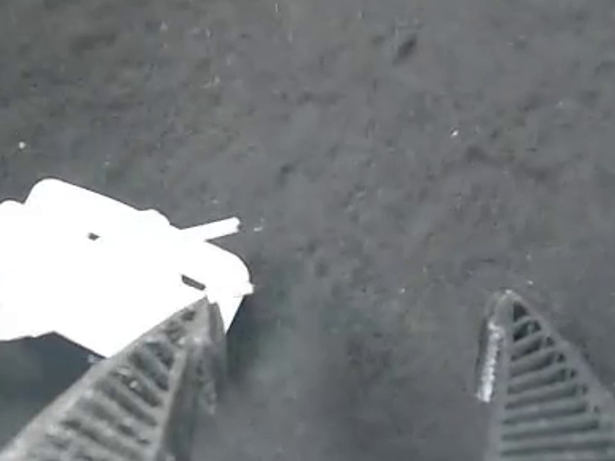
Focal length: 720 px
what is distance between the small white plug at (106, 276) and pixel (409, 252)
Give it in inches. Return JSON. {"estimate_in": 2.7}
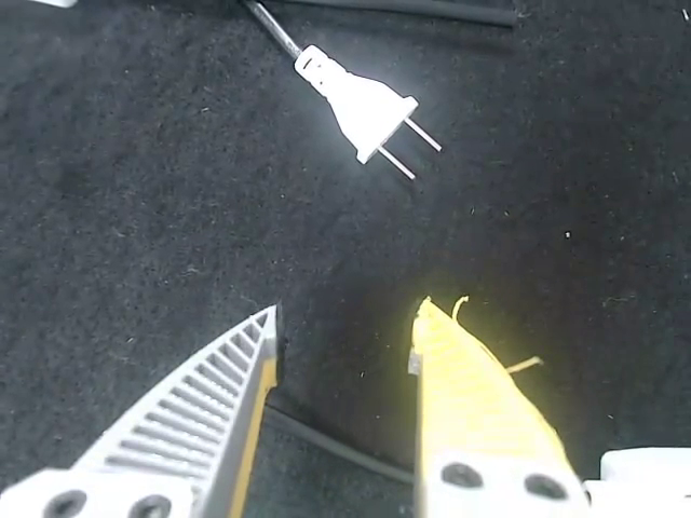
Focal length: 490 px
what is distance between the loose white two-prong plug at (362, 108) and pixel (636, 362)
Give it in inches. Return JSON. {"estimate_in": 4.9}
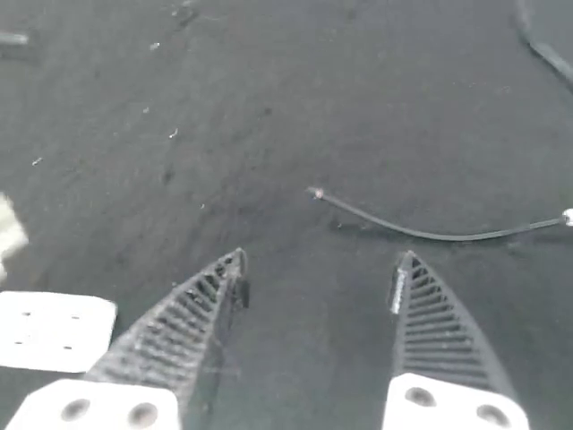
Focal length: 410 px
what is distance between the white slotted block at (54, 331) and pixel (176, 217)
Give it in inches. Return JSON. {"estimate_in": 2.9}
